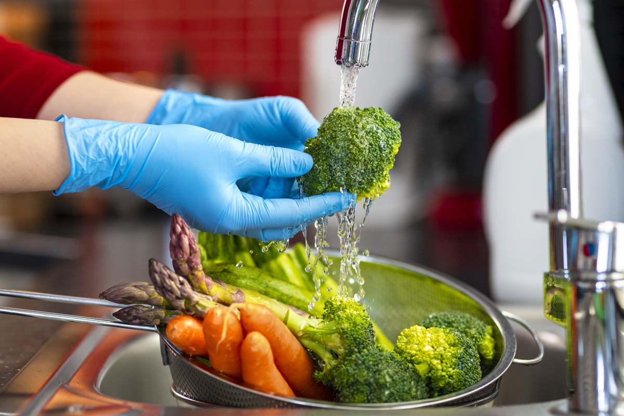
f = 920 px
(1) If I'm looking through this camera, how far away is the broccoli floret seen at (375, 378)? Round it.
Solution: 60cm
